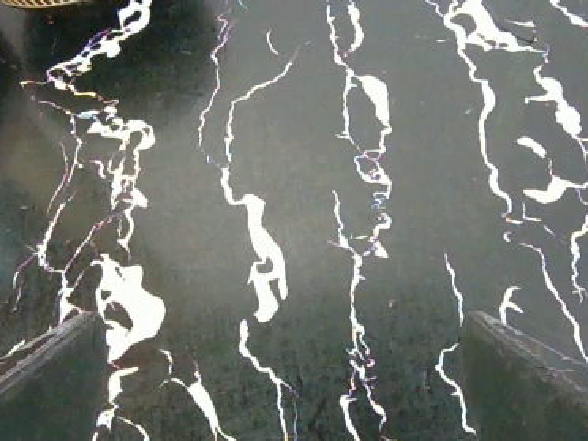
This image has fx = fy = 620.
What distance is the spot at (117, 176) from the camera at in mm?
254 mm
Say which is more distant from the camera: the spot at (422, 179) or the spot at (266, 30).
The spot at (266, 30)
What distance is there between the spot at (582, 211) and the spot at (117, 176) in mm?
180 mm
